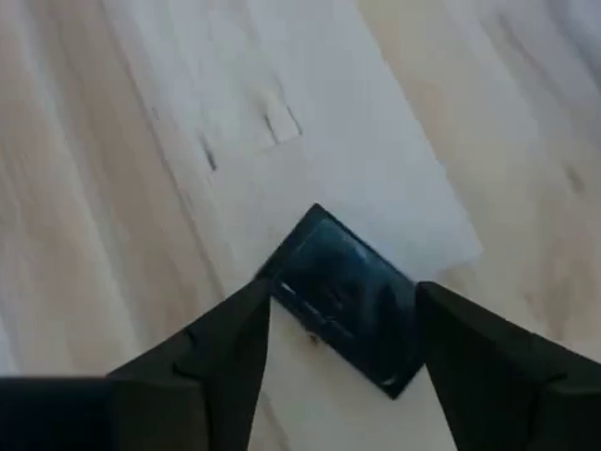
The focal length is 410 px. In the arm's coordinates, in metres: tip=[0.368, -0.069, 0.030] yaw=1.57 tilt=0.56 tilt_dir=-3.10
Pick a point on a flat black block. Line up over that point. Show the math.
Flat black block: pixel (346, 312)
Going straight down, the gripper lands at: (341, 299)
Offset right in the image: about 0.001 m
Offset up in the image: about -0.005 m
Image right, in the arm's axes = (cos(yaw), sin(yaw)) = (cos(1.57), sin(1.57)) = (0.001, 1.000)
Image up, in the arm's axes = (-sin(yaw), cos(yaw)) = (-1.000, 0.001)
Move = offset right * image right + offset up * image up = 0.001 * (0.001, 1.000) + (-0.005) * (-1.000, 0.001) = (0.005, 0.001) m
Target = tip + move = (0.368, -0.069) + (0.005, 0.001) = (0.373, -0.068) m
Distance to move = sqrt(0.005^2 + 0.001^2) = 0.005 m
Lined up before the move (within 0.02 m)? 0.005 < 0.02, so yes
